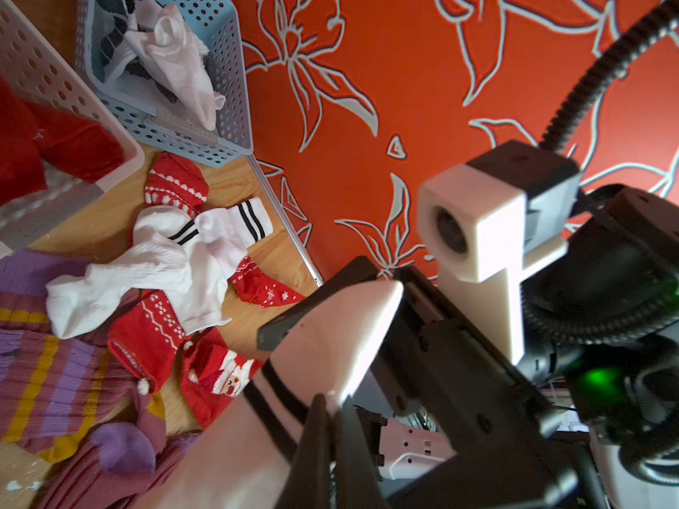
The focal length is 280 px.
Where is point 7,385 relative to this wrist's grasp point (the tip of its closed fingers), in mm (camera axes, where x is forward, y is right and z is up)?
(126, -262, -50)

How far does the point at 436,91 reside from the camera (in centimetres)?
47.6

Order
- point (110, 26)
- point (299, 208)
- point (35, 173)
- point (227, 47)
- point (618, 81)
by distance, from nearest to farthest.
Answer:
point (35, 173), point (110, 26), point (618, 81), point (227, 47), point (299, 208)

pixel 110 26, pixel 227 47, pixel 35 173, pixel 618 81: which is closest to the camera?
pixel 35 173

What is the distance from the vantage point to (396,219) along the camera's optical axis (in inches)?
23.83

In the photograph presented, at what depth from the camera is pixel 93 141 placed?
0.281 metres

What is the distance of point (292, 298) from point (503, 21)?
1.636 ft

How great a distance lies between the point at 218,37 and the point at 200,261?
41.9cm

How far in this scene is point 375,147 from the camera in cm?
55.0

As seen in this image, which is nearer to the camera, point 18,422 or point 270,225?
point 18,422

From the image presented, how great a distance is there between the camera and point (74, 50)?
0.337m

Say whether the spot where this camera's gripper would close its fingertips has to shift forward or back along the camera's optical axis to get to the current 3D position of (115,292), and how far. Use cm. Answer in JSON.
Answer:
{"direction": "forward", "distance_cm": 18.7}

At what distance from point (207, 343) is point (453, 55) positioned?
53.8cm

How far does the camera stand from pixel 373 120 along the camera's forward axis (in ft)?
1.733

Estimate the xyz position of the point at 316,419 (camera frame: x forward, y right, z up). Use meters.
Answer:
(0.082, -0.007, -0.044)

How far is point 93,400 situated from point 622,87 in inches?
28.73

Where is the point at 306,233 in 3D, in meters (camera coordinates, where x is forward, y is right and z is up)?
(0.701, -0.081, 0.049)

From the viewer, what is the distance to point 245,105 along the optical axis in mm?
457

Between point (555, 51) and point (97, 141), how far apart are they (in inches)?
23.25

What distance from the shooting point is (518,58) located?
1.388 ft

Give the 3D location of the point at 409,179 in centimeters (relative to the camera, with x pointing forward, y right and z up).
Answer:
(55.7, 13.6, 13.7)

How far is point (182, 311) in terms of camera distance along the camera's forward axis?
0.336 metres

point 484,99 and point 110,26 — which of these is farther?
point 484,99

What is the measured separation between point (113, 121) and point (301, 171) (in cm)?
37.9

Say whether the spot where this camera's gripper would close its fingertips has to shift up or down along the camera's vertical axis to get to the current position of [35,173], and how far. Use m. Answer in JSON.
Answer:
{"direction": "up", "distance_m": 0.120}

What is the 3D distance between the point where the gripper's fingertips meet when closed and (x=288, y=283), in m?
0.475

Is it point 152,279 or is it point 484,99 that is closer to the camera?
point 152,279
